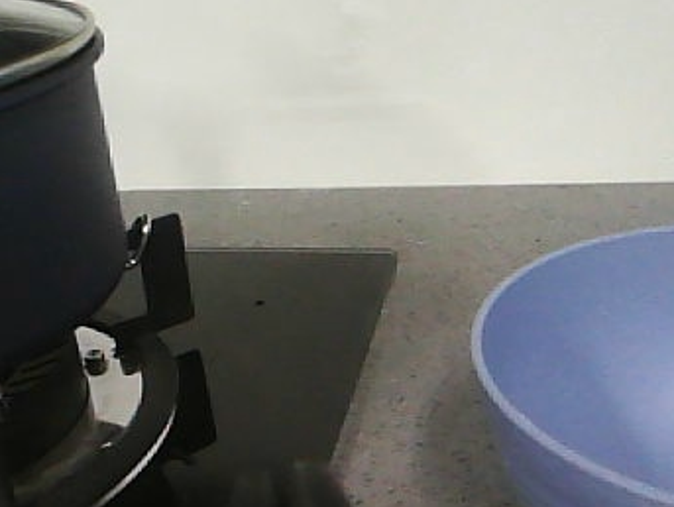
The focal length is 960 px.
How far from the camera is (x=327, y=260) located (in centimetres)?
48.7

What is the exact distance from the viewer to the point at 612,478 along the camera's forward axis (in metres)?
0.211

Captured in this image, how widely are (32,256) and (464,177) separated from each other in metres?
0.343

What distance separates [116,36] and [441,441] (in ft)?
1.140

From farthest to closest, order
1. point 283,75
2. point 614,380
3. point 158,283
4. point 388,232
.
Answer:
point 283,75, point 388,232, point 158,283, point 614,380

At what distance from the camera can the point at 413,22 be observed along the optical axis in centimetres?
54.9

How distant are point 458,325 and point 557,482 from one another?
8.07 inches

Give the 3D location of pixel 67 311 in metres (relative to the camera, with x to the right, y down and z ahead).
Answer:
(-0.086, 0.018, 0.301)

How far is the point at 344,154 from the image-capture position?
58.7 cm

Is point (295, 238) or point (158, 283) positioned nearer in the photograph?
point (158, 283)

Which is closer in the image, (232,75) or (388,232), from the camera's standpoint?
(388,232)

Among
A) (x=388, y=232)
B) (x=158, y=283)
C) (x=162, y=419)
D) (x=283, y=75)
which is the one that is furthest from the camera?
(x=283, y=75)

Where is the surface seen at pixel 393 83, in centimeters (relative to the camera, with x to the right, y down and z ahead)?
(3.3, -9.9, 56.5)

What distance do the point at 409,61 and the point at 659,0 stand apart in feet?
0.442

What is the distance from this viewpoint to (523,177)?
57.6cm

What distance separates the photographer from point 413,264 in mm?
487

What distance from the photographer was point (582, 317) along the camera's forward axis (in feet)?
1.024

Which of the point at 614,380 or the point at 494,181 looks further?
the point at 494,181

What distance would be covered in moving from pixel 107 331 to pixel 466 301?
164 mm

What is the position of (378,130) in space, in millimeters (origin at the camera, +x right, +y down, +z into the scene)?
(24, -73, 578)

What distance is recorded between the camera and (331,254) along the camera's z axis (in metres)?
0.492

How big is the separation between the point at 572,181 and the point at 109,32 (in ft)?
0.950

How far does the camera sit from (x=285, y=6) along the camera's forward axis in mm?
556
